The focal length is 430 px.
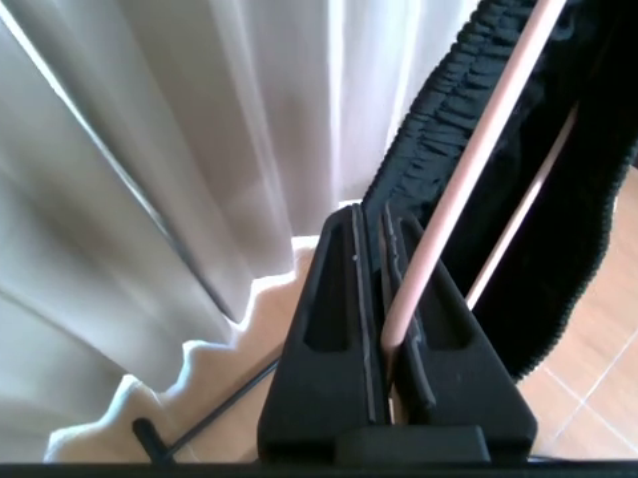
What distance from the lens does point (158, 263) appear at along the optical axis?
80.8cm

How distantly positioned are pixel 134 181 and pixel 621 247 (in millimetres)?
1493

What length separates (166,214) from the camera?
0.74 m

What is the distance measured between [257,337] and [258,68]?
823mm

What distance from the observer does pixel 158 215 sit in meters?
0.73

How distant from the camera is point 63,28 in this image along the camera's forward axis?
459 mm

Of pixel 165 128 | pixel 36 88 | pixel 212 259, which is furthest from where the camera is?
pixel 212 259

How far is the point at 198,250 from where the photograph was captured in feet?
2.86

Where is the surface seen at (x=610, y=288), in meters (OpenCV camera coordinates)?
(0.930, 0.160, 1.318)

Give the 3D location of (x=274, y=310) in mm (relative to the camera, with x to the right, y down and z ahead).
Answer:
(-133, 216, 1306)

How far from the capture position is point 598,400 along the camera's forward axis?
1146mm

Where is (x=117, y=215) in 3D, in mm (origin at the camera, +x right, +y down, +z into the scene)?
(-306, -35, 667)

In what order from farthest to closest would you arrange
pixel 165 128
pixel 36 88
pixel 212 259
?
pixel 212 259
pixel 165 128
pixel 36 88

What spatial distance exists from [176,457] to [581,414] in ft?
3.56

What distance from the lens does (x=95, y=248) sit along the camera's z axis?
26.82 inches

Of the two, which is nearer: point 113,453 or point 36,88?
point 36,88

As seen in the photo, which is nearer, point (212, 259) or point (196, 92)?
point (196, 92)

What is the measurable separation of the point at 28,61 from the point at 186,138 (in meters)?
0.23

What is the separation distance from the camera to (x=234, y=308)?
3.859 feet

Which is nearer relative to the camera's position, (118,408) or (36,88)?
(36,88)

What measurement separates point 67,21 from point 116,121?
0.435 feet

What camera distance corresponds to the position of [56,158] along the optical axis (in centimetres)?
54.1

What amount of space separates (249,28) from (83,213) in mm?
350
